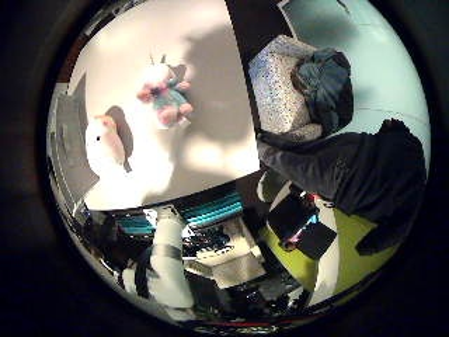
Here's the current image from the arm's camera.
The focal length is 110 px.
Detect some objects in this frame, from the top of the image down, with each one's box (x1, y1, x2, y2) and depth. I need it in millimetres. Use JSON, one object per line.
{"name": "speckled white box", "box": [248, 35, 321, 140], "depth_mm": 750}
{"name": "white plush toy", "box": [138, 62, 194, 129], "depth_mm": 162}

